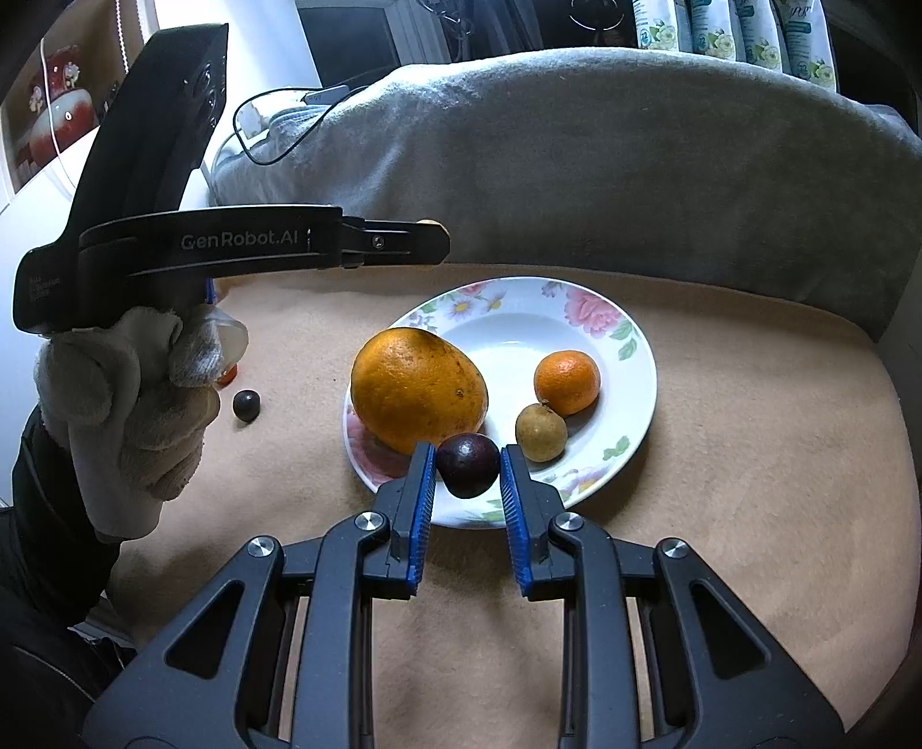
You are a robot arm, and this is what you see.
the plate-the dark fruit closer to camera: dark fruit
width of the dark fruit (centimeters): 2.1
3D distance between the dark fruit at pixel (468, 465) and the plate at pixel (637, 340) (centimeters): 13.0
